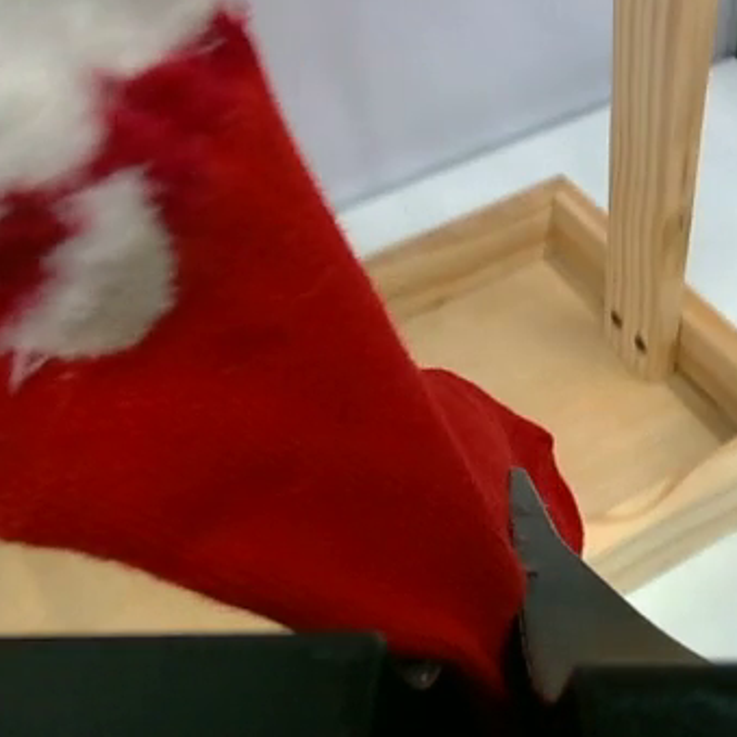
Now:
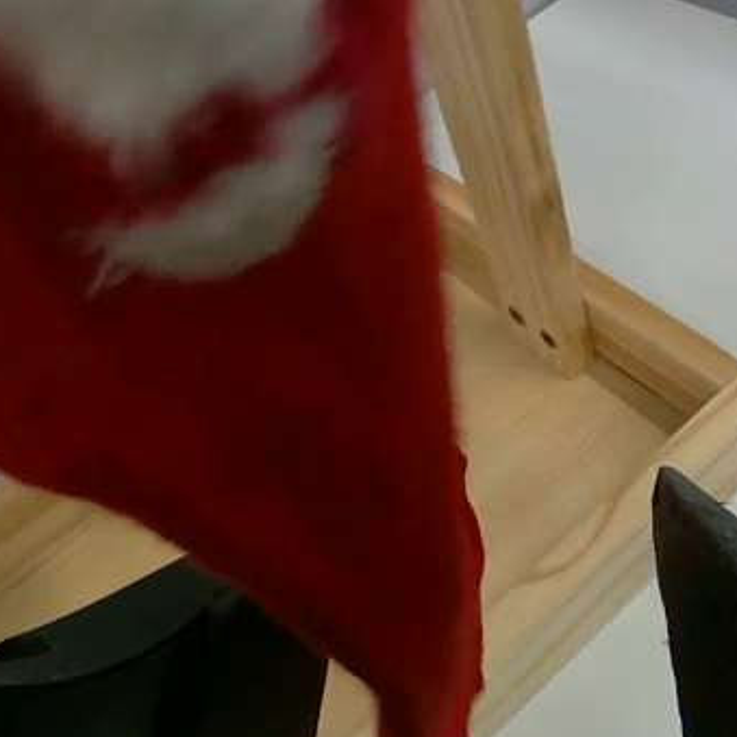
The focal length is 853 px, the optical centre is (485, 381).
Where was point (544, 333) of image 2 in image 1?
[638, 338]
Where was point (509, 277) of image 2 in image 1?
[622, 282]
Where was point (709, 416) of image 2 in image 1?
out of view
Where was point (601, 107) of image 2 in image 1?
[715, 168]
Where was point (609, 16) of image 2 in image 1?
[736, 94]
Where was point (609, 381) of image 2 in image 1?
[683, 392]
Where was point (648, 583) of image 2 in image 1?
[686, 561]
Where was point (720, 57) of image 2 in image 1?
out of view
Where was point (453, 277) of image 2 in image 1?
[560, 278]
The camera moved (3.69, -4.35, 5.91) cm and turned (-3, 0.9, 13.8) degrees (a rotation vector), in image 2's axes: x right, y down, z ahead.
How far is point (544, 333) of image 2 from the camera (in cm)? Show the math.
In image 1: (638, 338)
Lens distortion: small
Corrected for the turn = (638, 338) rotated by (3, -0.9, -13.8) degrees = (605, 260)
Shift in y = 260 - 333 = -73 px
Pixels from centre = 260 - 381 = -121 px
Depth = (focal length * move down - pixels from centre * move ahead) / shift = (853 * (-4.35) - (-121) * 5.91) / (-73) = (-3710.55 - (-715.11)) / (-73) = -2995.44 / (-73) = 41.0 cm
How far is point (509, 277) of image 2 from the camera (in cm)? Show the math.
In image 1: (622, 282)
Lens distortion: small
Corrected for the turn = (622, 282) rotated by (3, -0.9, -13.8) degrees = (576, 209)
Shift in y = 209 - 277 = -68 px
Pixels from centre = 209 - 381 = -172 px
Depth = (focal length * move down - pixels from centre * move ahead) / shift = (853 * (-4.35) - (-172) * 5.91) / (-68) = (-3710.55 - (-1016.52)) / (-68) = -2694.03 / (-68) = 39.6 cm
